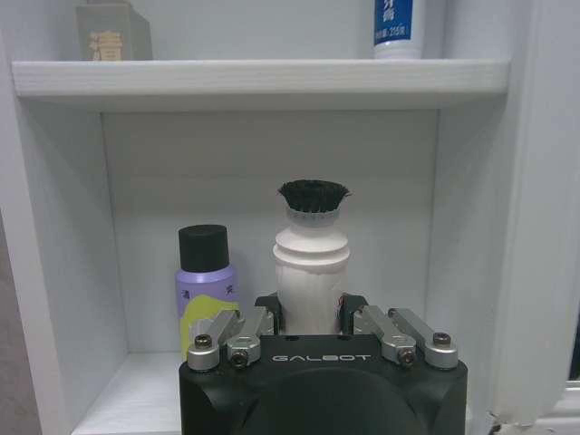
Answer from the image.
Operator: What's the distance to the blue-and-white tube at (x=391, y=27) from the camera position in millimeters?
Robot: The blue-and-white tube at (x=391, y=27) sits about 241 mm away.
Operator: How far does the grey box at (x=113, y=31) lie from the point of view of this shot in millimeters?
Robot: Looks like 220 mm.
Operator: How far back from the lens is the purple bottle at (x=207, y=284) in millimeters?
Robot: 245 mm, roughly.
